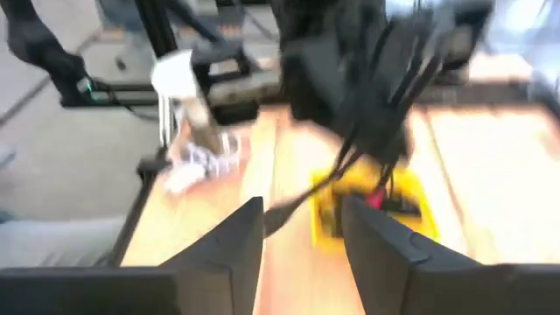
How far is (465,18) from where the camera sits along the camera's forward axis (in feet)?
0.550

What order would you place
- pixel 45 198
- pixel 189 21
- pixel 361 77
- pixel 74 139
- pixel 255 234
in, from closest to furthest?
pixel 255 234 → pixel 361 77 → pixel 189 21 → pixel 45 198 → pixel 74 139

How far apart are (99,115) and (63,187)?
634mm

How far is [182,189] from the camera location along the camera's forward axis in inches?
17.73

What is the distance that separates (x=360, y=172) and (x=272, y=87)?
0.851ft

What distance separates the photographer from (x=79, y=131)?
1.902 meters

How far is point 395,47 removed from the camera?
0.508 feet

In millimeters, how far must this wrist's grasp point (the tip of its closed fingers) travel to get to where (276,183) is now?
354

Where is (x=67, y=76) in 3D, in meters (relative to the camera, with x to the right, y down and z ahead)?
(-0.428, -0.169, 0.574)

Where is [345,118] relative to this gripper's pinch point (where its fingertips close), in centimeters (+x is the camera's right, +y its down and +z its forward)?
(2.3, -3.9, 3.1)

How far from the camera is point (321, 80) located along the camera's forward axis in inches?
5.84

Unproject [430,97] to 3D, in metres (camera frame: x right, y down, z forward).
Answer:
(0.309, -0.125, 0.571)

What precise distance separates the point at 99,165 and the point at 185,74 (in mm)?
1609

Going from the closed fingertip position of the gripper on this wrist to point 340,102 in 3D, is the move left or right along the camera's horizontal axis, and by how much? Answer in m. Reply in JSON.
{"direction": "right", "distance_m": 0.021}

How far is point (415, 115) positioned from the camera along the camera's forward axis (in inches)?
21.88

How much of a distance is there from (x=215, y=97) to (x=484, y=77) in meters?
0.657

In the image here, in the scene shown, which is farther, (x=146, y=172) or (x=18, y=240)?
(x=18, y=240)

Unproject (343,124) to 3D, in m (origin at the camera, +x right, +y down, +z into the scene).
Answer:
(0.033, -0.017, 0.141)

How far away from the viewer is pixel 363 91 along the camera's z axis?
5.78 inches

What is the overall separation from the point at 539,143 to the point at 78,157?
210.0 centimetres

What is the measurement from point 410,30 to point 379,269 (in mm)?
140

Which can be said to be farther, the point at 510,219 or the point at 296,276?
the point at 510,219

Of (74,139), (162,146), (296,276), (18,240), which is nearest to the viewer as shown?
(296,276)

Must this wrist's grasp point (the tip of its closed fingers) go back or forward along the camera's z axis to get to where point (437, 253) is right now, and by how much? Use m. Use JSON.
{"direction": "back", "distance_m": 0.045}

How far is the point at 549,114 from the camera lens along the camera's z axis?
53.7 cm

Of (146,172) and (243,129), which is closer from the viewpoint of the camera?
(146,172)

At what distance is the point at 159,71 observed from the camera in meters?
0.387
